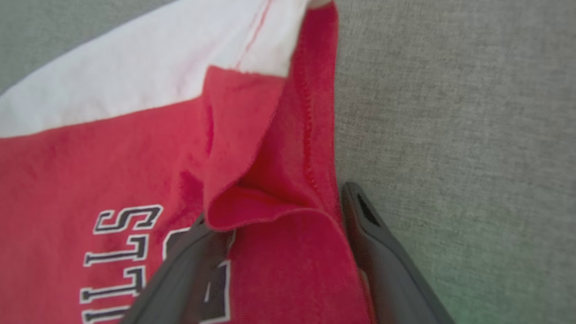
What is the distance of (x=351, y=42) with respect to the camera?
0.110 metres

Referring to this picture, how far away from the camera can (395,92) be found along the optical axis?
0.101 meters

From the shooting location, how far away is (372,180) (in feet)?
0.321

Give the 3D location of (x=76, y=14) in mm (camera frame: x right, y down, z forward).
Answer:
(-131, -91, 163)

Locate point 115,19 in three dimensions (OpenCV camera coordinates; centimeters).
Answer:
(-10.0, -8.3, 15.4)

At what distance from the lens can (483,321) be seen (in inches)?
3.06

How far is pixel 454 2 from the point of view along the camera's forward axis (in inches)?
3.87

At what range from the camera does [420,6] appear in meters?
0.103

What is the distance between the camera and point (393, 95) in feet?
0.331

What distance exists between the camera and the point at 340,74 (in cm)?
10.9

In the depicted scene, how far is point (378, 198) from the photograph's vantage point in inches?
3.77

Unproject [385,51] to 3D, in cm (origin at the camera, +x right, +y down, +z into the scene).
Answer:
(3.8, -4.4, 10.5)

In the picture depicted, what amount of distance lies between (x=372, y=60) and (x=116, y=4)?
15.3 cm
